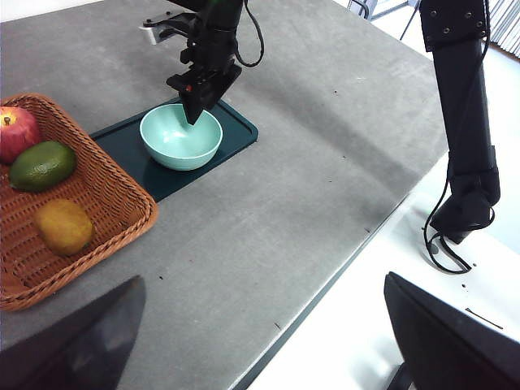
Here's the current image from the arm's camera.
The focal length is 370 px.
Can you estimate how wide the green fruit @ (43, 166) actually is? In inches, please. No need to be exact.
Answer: Maybe 2 in.
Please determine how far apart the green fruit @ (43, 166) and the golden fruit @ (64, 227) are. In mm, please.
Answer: About 99 mm apart.
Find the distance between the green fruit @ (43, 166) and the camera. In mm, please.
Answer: Approximately 472 mm.
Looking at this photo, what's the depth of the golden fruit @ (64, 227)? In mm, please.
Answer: I'd say 428 mm.
